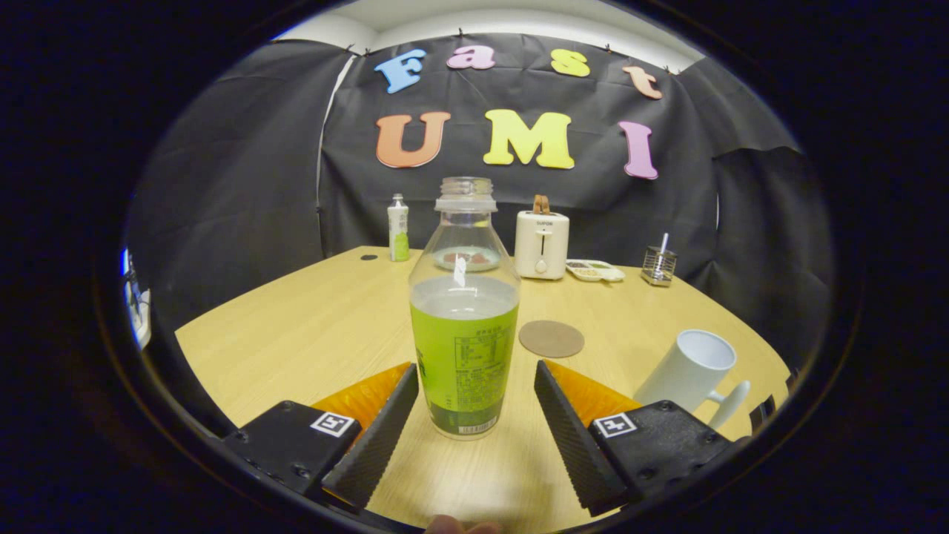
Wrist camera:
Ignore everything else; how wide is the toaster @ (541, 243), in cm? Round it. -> 11 centimeters
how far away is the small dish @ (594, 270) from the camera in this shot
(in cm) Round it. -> 56 centimeters
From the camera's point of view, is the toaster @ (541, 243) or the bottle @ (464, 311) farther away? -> The toaster
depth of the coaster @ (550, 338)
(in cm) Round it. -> 29 centimeters
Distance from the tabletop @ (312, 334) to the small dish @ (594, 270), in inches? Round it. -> 24 inches
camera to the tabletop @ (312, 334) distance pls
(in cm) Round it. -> 26 centimeters
